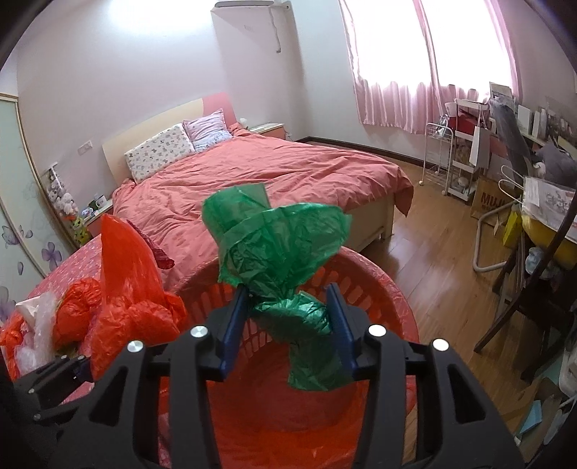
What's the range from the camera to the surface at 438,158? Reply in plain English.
The surface at 438,158 sits 162 centimetres from the camera.
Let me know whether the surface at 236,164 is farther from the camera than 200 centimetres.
no
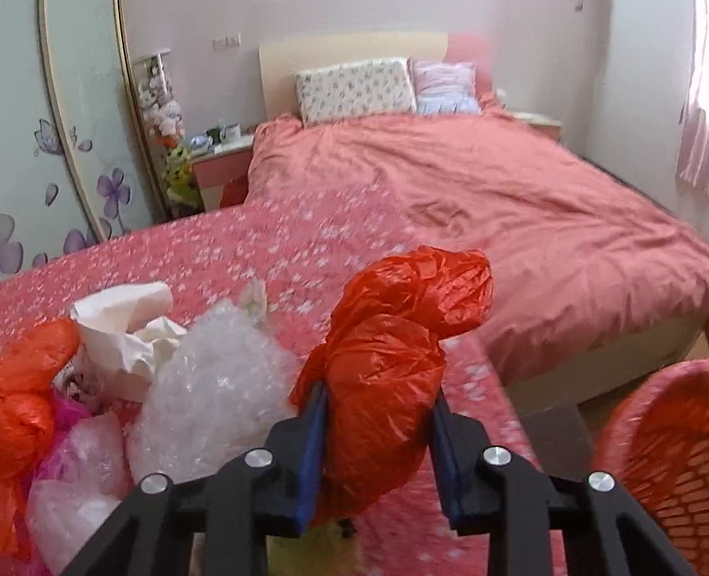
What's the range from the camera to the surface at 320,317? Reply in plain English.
The surface at 320,317 sits 25 centimetres from the camera.
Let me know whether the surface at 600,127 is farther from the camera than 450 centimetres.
no
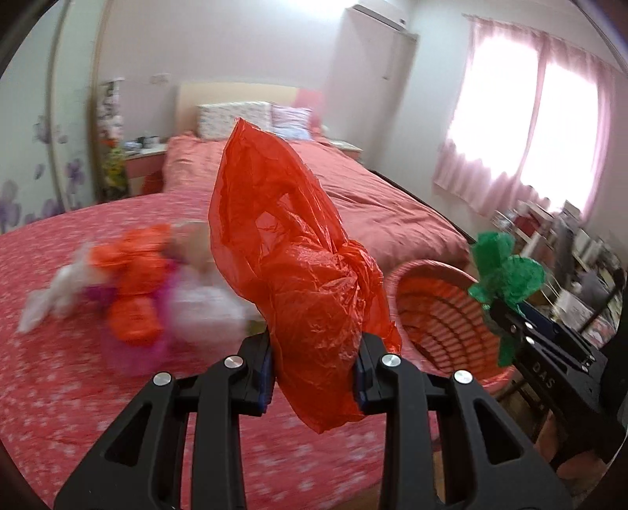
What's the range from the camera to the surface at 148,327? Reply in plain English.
The surface at 148,327 sits 16 centimetres from the camera.
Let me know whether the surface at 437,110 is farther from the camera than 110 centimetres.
yes
